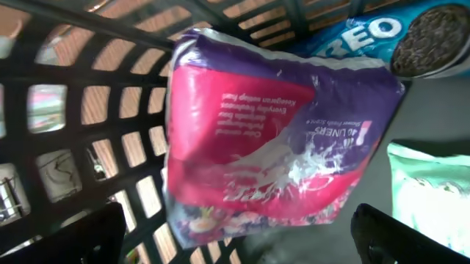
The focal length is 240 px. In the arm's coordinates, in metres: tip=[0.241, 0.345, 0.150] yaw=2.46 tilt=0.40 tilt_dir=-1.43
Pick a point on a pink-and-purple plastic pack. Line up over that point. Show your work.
Pink-and-purple plastic pack: at (279, 139)
Going straight down, the gripper lands at: (258, 177)
Offset right in the image ≈ 0.011 m
Offset up in the image ≈ 0.023 m
Image right, in the arm's axes = (cos(yaw), sin(yaw)) = (cos(2.46), sin(2.46)) = (-0.777, 0.630)
Image up, in the arm's axes = (-sin(yaw), cos(yaw)) = (-0.630, -0.777)
Move = offset right × image right + offset up × image up = 0.011 × (-0.777, 0.630) + 0.023 × (-0.630, -0.777) = (-0.023, -0.011) m
Goal = tip + move = (0.241, 0.345) + (-0.023, -0.011) = (0.218, 0.334) m
Length of the move = √((-0.023)² + (-0.011)²) = 0.025 m
Lined up to begin with (within 0.02 m)? 0.025 ≥ 0.02, so no
